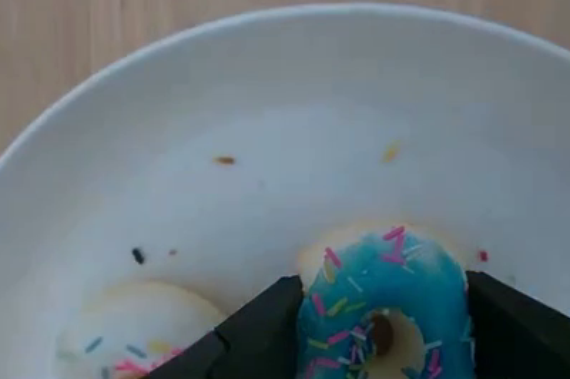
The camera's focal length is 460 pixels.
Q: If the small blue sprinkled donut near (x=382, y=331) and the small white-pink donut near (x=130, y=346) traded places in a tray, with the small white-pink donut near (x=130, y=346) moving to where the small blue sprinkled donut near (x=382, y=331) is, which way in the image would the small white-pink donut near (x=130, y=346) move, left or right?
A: right
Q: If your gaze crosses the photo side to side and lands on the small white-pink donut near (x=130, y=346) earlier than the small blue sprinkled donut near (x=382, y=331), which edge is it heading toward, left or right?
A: right
